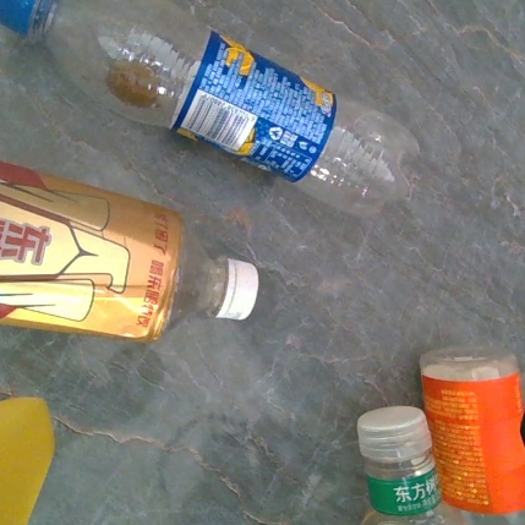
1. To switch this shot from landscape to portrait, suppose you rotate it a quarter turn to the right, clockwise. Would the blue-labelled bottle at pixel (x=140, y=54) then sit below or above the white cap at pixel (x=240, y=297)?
above
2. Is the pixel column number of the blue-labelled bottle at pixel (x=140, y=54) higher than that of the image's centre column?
no
